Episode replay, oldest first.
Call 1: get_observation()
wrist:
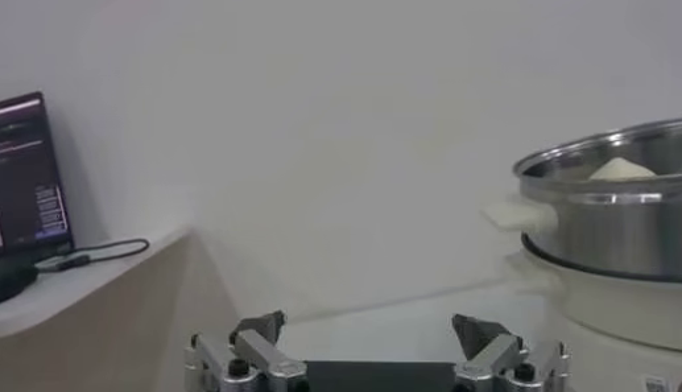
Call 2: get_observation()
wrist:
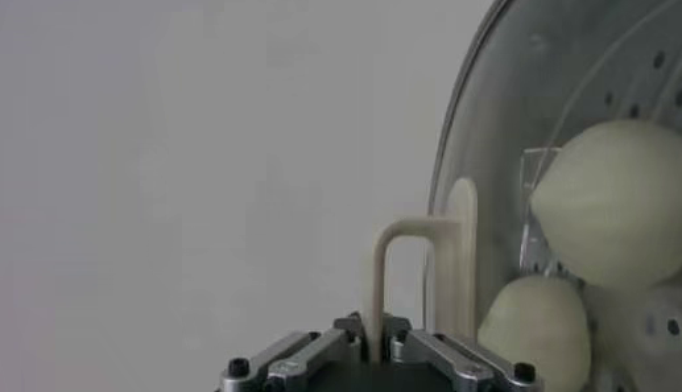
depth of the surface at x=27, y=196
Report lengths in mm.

445

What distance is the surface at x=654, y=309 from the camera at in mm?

197

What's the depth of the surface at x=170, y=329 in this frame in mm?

449

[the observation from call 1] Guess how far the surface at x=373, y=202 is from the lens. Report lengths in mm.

693

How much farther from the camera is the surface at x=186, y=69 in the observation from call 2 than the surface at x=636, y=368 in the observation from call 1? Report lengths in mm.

138

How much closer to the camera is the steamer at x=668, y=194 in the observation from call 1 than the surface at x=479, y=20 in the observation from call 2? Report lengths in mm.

202

